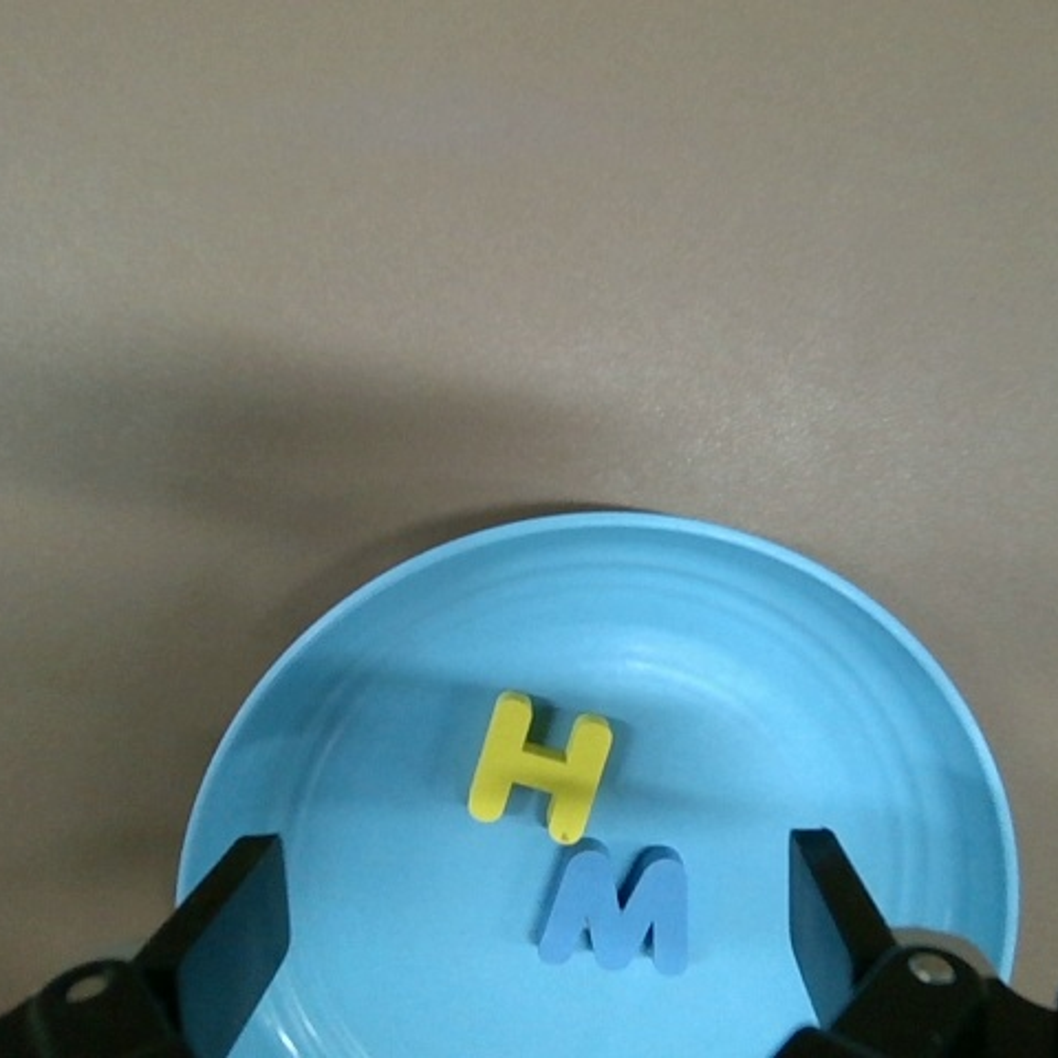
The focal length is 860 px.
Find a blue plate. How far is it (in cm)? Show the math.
Pixel: (770, 704)
Edge pixels: (203, 785), (999, 785)
Apparent size = 999 - 203 = 796 px
Real size ≈ 18.1 cm
Distance = focal length · real size / apparent size = 860 · 18.1 / 796 = 19.6 cm
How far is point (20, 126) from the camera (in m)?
0.195
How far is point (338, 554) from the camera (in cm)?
20.9
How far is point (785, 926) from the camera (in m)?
0.222
